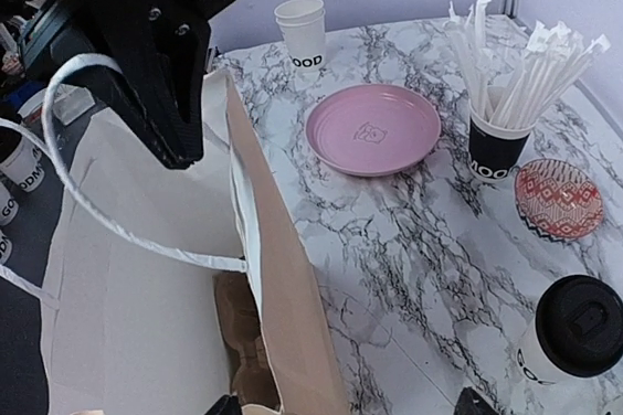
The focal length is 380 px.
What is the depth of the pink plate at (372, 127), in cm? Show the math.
True size ≈ 20.0 cm
Opposite edges: (305, 129), (441, 129)
Size in the image = 441 − 305 = 136 px
Distance from the camera = focal length × true size / size in the image = 380 × 20.0 / 136 = 55.9 cm
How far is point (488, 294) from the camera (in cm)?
40.3
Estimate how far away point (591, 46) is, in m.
0.29
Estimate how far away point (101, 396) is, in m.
0.17
